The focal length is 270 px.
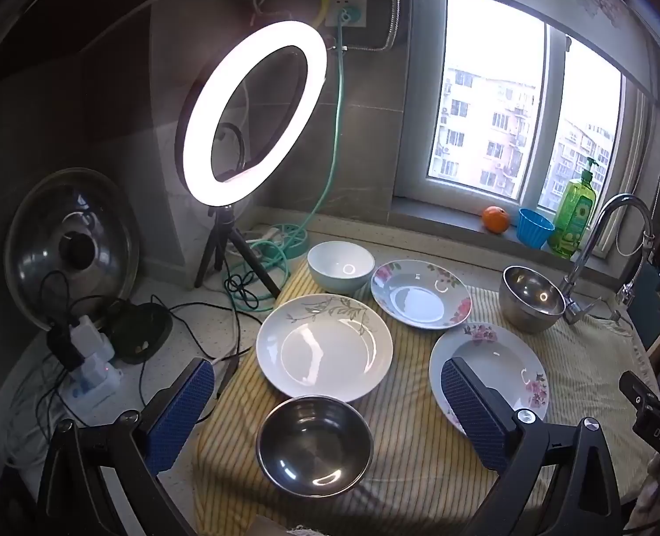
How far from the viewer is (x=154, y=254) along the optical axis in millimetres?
493

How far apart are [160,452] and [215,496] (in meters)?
0.258

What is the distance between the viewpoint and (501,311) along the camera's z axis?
1.445 feet

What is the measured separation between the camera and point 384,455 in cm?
24.8

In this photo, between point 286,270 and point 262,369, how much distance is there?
0.251 metres

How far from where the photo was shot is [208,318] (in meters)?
0.442

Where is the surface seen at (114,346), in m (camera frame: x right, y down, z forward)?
(-0.374, 0.131, 0.344)

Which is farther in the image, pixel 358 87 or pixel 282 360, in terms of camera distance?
pixel 358 87

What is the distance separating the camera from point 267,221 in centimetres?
71.5

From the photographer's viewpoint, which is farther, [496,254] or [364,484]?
[496,254]

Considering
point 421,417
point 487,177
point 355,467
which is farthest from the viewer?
point 487,177

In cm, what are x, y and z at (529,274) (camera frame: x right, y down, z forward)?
(40.0, 0.8, 43.4)

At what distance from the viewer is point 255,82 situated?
508 mm

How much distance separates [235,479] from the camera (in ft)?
0.714

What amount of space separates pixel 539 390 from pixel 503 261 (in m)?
0.392

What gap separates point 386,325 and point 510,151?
0.611 meters

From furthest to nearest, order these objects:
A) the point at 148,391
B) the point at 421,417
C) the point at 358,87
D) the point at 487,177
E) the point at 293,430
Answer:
the point at 487,177 > the point at 358,87 > the point at 148,391 > the point at 421,417 > the point at 293,430

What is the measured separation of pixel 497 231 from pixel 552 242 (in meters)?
0.202

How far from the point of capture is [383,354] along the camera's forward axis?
343mm

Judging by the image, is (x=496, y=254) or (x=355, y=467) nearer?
(x=355, y=467)

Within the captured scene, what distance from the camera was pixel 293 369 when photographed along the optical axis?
13.25 inches

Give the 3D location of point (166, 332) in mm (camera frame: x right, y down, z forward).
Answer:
(-284, 108, 397)

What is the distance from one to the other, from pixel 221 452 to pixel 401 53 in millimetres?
721
